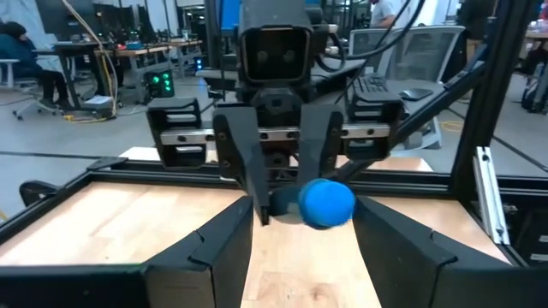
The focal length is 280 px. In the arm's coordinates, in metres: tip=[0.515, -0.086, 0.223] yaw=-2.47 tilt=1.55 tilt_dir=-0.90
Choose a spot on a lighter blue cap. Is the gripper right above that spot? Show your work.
Lighter blue cap: pixel (325, 203)
Where the gripper would land: (301, 205)
Offset right in the image ≈ 0.008 m
Offset up in the image ≈ -0.010 m
Image right, in the arm's axes = (cos(yaw), sin(yaw)) = (cos(-2.47), sin(-2.47)) = (-0.783, -0.622)
Image up, in the arm's axes = (-sin(yaw), cos(yaw)) = (0.622, -0.783)
Move = offset right × image right + offset up × image up = 0.008 × (-0.783, -0.622) + (-0.010) × (0.622, -0.783) = (-0.012, 0.003) m
Goal = tip + move = (0.515, -0.086) + (-0.012, 0.003) = (0.503, -0.083) m
Length of the move = √((-0.012)² + 0.003²) = 0.012 m
Lined up (within 0.02 m)? 0.012 < 0.02, so yes
